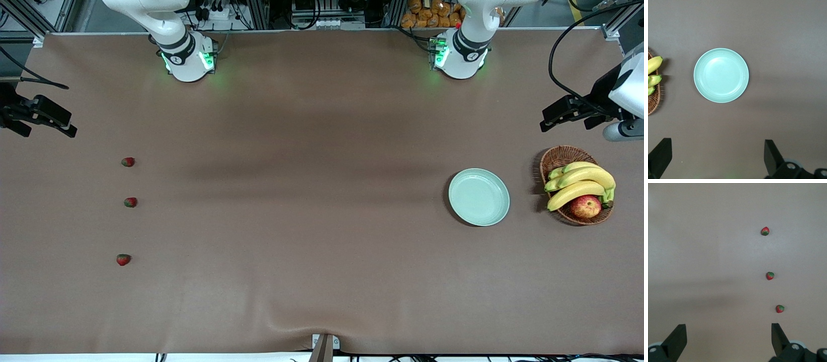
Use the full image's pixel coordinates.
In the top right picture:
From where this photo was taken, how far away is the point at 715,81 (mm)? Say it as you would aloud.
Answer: five hundred eighty-six millimetres
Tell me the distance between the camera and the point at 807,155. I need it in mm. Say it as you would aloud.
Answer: six hundred eighty-one millimetres
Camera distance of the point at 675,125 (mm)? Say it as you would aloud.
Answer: six hundred eighteen millimetres
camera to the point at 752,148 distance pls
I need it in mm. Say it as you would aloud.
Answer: six hundred fifty-nine millimetres
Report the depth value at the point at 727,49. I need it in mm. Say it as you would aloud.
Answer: five hundred sixty millimetres
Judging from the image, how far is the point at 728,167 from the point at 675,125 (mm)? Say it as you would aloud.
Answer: two hundred eighty-nine millimetres
